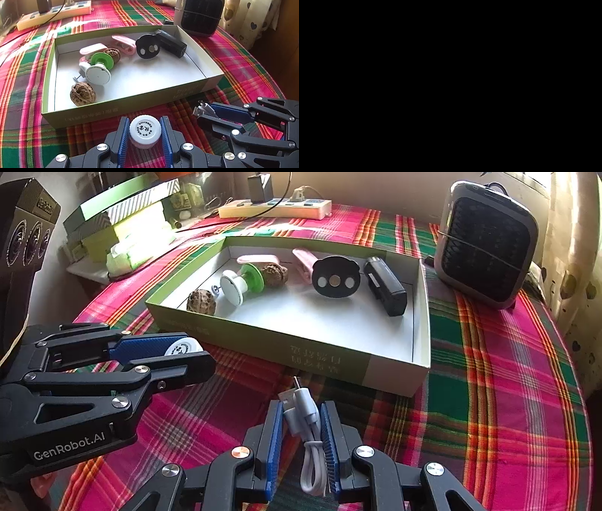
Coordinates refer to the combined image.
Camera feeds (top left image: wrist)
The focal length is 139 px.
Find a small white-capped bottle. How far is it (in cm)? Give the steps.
Location: (145, 132)
Edge pixels: (144, 114), (146, 149)
Apparent size = √((146 - 144)² + (149 - 114)²) = 35 px
Real size ≈ 2.9 cm
Distance from the camera = focal length × real size / apparent size = 139 × 2.9 / 35 = 11.5 cm
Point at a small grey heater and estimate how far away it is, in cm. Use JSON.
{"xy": [200, 11], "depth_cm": 26.8}
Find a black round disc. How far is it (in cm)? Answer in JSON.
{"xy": [148, 46], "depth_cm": 22.4}
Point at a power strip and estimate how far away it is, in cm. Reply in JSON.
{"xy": [52, 12], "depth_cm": 29.8}
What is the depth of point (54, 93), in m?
0.16
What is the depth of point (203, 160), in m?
0.06
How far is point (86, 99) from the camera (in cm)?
14.3
